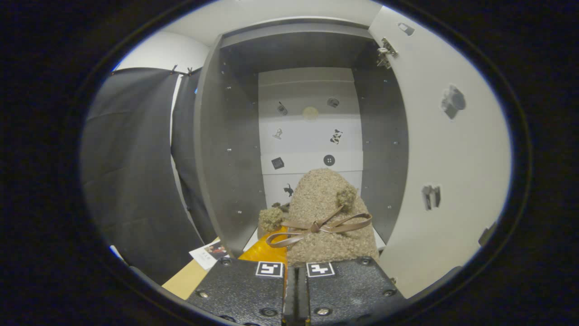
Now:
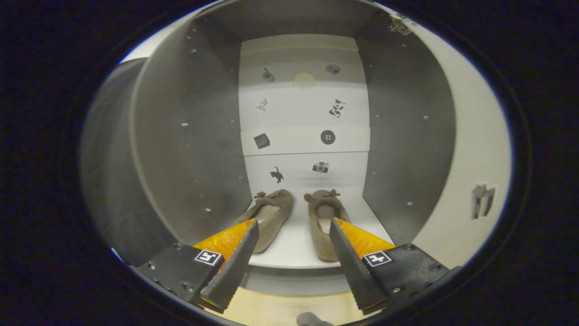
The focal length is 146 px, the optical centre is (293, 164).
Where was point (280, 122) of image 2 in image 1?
[291, 148]
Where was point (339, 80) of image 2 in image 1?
[338, 112]
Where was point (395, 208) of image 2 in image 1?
[381, 213]
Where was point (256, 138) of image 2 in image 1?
[273, 161]
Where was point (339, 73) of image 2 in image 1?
[337, 106]
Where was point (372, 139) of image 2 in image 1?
[364, 160]
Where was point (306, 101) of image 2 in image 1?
[311, 131]
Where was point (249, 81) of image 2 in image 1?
[266, 113]
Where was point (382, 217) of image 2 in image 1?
[374, 221]
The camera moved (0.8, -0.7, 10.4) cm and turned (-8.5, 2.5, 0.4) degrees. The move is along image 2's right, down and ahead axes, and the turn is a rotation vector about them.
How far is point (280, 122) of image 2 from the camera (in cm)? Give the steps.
Same point in image 1: (291, 148)
Lens distortion: too large to triangulate
Estimated depth ~ 35.5 cm
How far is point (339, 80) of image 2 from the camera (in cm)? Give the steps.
Same point in image 1: (338, 112)
Lens distortion: too large to triangulate
Estimated depth ~ 31.1 cm
